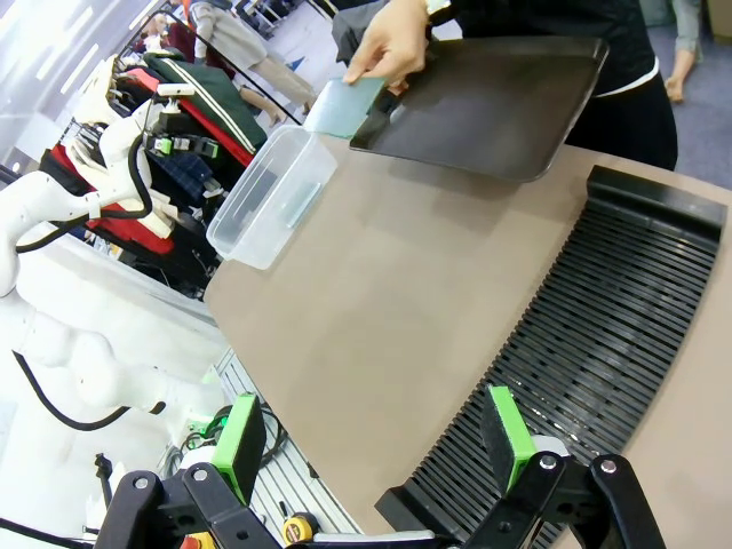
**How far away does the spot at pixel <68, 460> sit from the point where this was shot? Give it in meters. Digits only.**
1.176

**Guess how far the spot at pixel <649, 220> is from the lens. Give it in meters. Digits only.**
0.391

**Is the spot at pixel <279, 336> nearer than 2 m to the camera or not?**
yes

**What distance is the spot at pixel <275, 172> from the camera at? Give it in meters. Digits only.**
0.981

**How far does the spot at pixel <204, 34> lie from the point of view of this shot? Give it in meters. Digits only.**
2.528

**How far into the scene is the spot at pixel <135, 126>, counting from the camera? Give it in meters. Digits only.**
0.719

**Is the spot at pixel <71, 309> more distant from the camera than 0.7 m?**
yes

